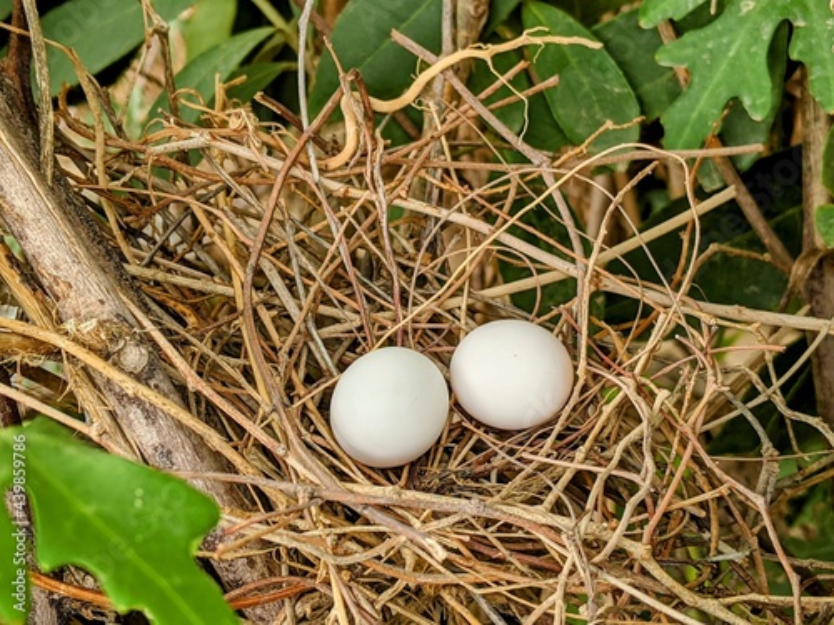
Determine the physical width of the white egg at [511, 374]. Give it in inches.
0.9 inches
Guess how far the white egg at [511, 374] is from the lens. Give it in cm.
35.4 centimetres
